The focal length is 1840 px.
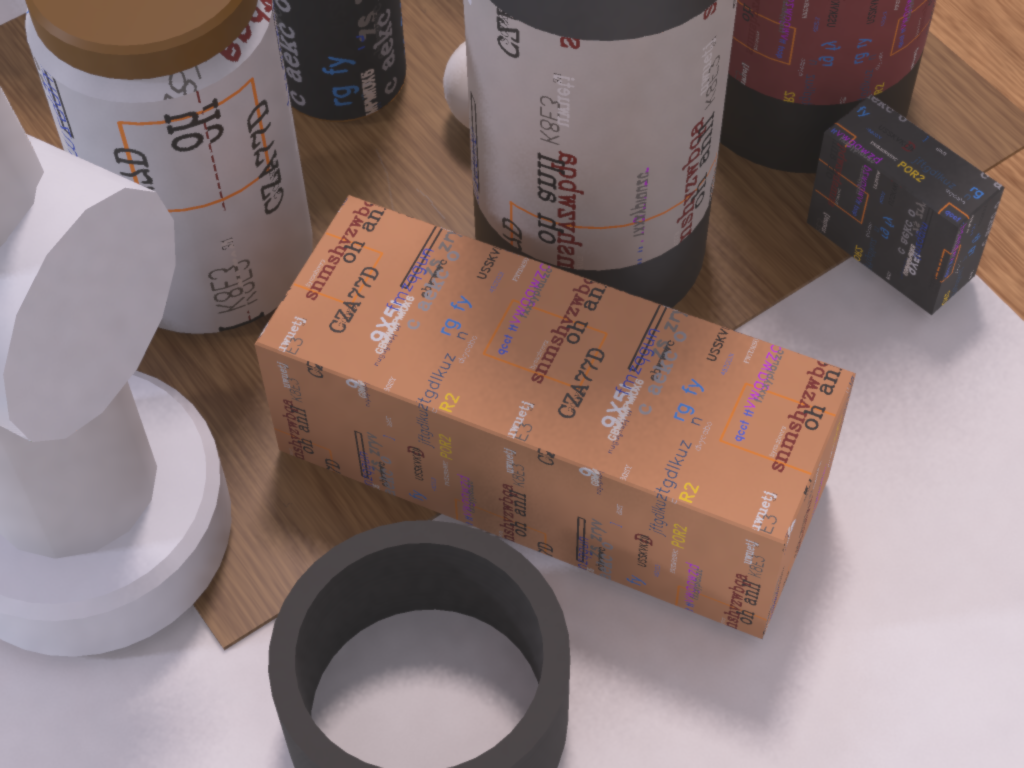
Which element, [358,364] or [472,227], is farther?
[472,227]

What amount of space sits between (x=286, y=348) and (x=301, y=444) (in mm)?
57

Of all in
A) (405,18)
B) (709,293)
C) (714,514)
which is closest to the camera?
(714,514)

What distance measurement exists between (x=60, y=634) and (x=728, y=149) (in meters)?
0.319

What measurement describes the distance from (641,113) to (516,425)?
106mm

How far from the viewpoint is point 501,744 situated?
0.545m

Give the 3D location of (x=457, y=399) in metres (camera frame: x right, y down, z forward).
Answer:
(-0.017, 0.005, 0.584)

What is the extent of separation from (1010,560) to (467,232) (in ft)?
0.771

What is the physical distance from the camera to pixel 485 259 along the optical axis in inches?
24.16

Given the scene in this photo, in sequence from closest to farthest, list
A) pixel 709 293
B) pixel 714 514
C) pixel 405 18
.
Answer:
pixel 714 514 < pixel 709 293 < pixel 405 18

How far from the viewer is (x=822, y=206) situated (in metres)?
0.691

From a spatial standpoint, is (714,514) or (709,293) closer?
(714,514)

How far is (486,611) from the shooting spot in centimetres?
61.1

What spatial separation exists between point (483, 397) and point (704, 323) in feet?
0.253

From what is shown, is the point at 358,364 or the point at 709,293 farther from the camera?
the point at 709,293

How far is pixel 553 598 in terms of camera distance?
1.872 feet

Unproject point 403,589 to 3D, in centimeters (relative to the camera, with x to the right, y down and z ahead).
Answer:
(-3.6, 6.8, 60.7)

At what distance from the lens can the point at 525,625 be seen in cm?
59.0

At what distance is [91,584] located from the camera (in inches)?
23.12

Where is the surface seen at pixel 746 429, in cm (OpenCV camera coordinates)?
(7.4, 1.4, 57.6)

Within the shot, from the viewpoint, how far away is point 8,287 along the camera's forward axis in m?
0.461

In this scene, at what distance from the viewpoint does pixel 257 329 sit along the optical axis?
683mm

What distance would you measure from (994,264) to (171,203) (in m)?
1.356
